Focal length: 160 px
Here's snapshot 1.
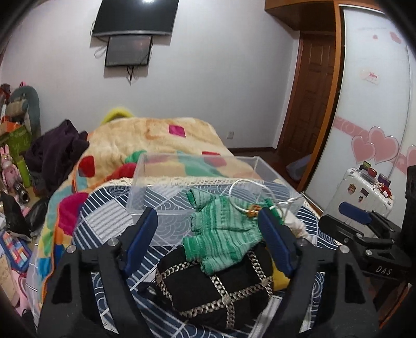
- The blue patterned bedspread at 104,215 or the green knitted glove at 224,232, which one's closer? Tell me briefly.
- The nearer one is the green knitted glove.
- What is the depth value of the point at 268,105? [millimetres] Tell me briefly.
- Roughly 1948 mm.
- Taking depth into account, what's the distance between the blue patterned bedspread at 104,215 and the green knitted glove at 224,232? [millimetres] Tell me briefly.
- It comes to 203 mm.
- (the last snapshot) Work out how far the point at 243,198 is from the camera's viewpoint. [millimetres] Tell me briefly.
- The point at 243,198 sits about 327 mm away.
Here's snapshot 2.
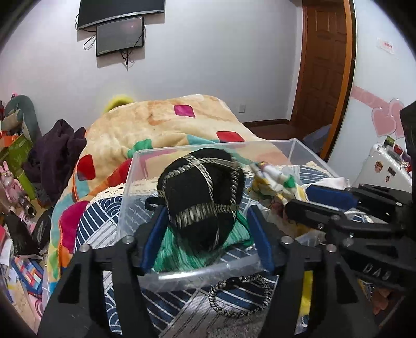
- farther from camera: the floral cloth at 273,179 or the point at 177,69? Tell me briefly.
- The farther one is the point at 177,69.
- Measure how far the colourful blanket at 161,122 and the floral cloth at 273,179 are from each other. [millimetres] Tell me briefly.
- 518 mm
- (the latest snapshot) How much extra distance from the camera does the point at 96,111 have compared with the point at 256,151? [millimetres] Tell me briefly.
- 837 mm farther.
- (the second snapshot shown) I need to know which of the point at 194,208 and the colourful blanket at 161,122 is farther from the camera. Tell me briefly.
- The colourful blanket at 161,122 is the more distant one.
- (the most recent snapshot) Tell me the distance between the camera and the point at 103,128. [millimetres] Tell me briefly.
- Its depth is about 537 mm.
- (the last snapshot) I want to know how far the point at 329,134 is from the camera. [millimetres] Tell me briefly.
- 1007 mm.
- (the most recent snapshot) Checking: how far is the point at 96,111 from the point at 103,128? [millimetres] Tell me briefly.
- That's roughly 845 mm.
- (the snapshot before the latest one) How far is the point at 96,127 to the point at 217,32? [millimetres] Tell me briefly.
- Best guess: 1517 mm.
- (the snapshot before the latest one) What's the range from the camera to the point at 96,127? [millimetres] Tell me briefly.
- Depth: 1204 mm.
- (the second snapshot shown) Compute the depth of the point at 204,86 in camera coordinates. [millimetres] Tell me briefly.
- I'd say 1397 mm.
